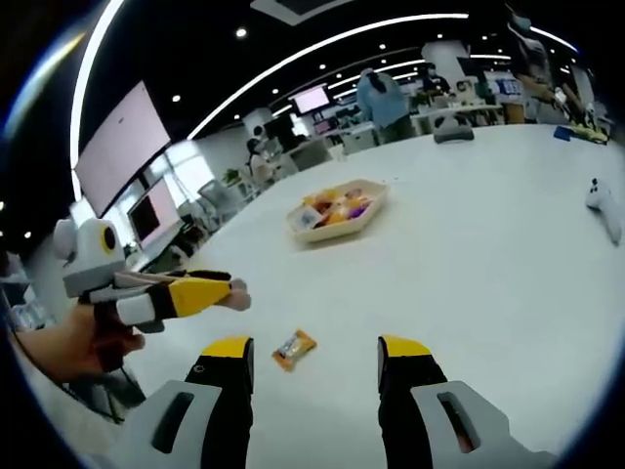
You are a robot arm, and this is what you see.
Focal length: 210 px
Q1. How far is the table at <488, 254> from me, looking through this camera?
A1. 173 millimetres

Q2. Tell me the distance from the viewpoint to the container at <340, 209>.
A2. 364 millimetres

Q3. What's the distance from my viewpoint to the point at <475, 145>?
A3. 466 millimetres

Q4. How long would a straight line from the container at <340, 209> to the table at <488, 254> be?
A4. 254 millimetres

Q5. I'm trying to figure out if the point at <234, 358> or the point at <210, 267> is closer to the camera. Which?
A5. the point at <234, 358>

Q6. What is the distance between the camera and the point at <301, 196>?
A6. 670 millimetres

